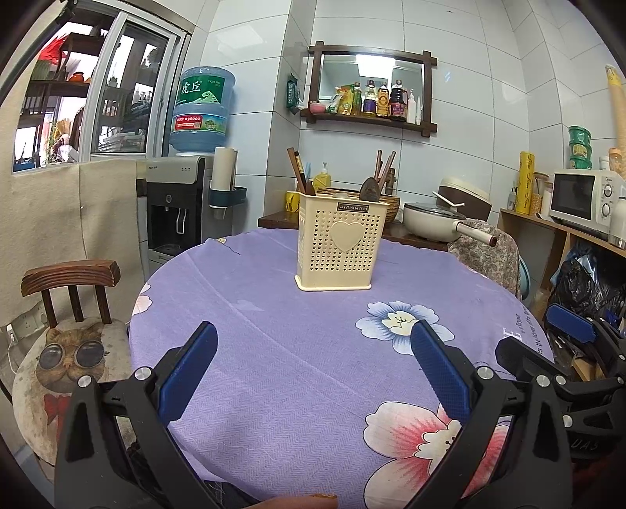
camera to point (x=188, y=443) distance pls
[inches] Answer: 4.7 inches
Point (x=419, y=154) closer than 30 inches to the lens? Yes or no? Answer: no
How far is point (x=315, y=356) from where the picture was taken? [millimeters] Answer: 243 millimeters
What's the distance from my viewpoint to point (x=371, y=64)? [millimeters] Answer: 1078 millimeters
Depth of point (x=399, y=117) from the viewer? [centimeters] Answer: 104.6 centimeters
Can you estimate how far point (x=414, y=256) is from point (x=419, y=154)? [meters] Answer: 0.849 meters
